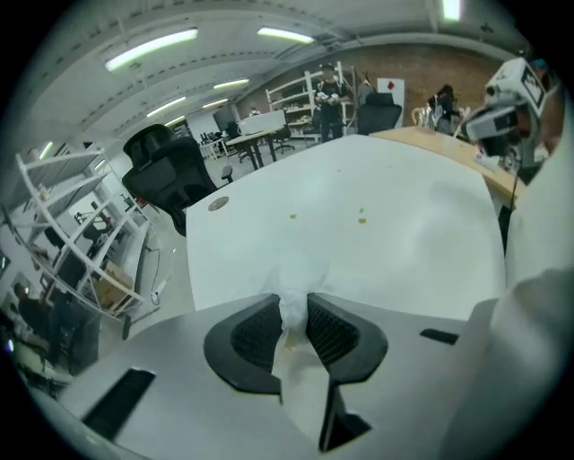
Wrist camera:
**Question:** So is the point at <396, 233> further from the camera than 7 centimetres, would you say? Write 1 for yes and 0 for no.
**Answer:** 1

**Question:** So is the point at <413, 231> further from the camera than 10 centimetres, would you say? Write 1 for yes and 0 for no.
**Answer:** 1

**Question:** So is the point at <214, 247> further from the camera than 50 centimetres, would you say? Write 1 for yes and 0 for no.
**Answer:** 0

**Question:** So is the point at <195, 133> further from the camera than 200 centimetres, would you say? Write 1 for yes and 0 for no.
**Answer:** 1

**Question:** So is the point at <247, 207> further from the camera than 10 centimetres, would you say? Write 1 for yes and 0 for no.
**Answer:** 1

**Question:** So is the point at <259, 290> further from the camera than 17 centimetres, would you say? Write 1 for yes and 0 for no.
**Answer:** 0

